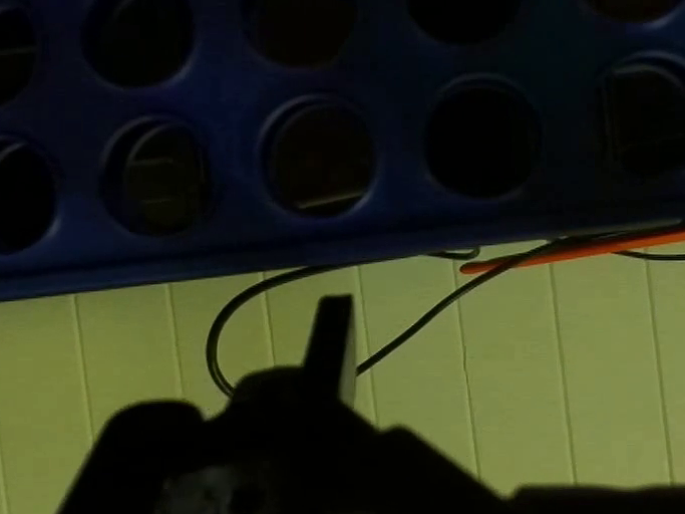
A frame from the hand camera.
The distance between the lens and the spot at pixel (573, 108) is 145 mm.
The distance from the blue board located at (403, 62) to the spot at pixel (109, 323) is 563 mm.
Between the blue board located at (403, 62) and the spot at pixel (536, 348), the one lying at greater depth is the spot at pixel (536, 348).
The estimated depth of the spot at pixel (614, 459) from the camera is 614 mm.
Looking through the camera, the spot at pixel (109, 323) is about 662 mm away.
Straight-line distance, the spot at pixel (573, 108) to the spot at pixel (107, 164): 99 mm.
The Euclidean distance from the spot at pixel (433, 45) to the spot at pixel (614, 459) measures 555 mm.
